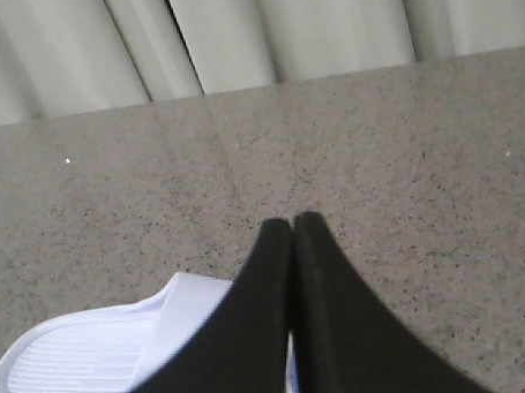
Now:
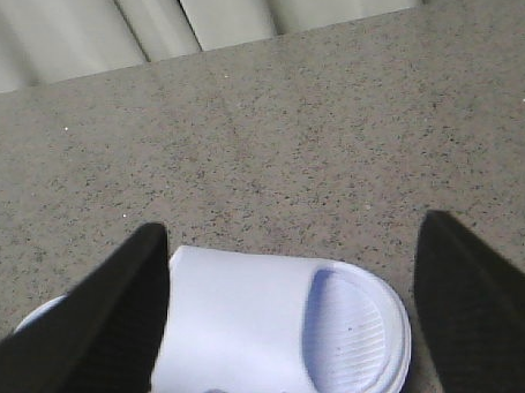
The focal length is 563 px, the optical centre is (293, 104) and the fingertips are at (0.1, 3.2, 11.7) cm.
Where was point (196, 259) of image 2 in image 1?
[191, 285]
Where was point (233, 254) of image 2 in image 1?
[226, 281]
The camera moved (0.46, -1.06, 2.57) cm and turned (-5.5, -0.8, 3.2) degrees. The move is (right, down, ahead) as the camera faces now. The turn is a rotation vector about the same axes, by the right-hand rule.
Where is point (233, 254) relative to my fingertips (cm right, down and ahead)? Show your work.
Same point in image 1: (226, 281)
Lens distortion: small
Without the rotation = (226, 281) rotated by (5.5, 0.8, -3.2) degrees = (244, 226)
Shift in y = 226 - 254 = -28 px
Pixels from centre = 226 - 104 = 122 px
Depth = (focal length * move down - pixels from centre * move ahead) / shift = (563 * (-1.06) - 122 * 2.57) / (-28) = (-596.78 - 313.54) / (-28) = -910.32 / (-28) = 32.5 cm
Right of the camera = (x - centre x) * depth / focal length = (233 - 293) * 32.5 / 563 = -3.5 cm
Down from the camera = (y - centre y) * depth / focal length = (254 - 104) * 32.5 / 563 = 8.7 cm
Offset = (right, down, depth) - fingertips = (-3.5, 8.7, 32.5) - (0.1, 3.2, 11.7) = (-3.6, 5.5, 20.8) cm
Between the fingers? no
